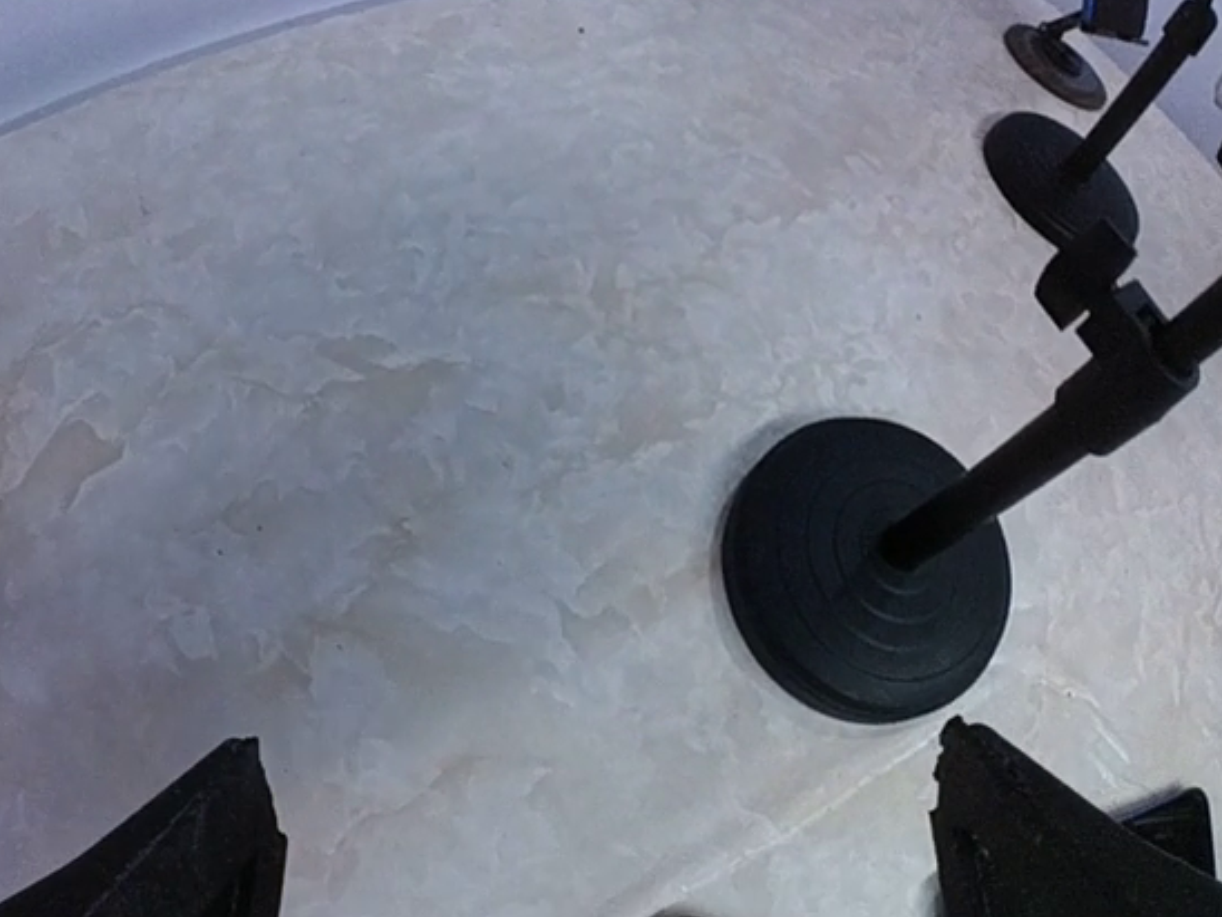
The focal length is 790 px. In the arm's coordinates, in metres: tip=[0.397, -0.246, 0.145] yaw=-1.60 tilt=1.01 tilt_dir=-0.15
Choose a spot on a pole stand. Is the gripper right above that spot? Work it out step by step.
Pole stand: at (873, 641)
Spot straight below the gripper: (518, 807)
Error right in the picture ≈ 0.111 m
Error up in the picture ≈ 0.047 m
Picture right, in the arm's axes = (cos(yaw), sin(yaw)) = (cos(-1.60), sin(-1.60)) = (-0.029, -1.000)
Picture up, in the arm's axes = (-sin(yaw), cos(yaw)) = (1.000, -0.029)
Move = error right · picture right + error up · picture up = 0.111 · (-0.029, -1.000) + 0.047 · (1.000, -0.029) = (0.044, -0.112) m
Goal = tip + move = (0.397, -0.246) + (0.044, -0.112) = (0.441, -0.358) m
Distance to move = √(0.044² + (-0.112)²) = 0.120 m
Lined up (within 0.02 m)? 0.120 ≥ 0.02, so no
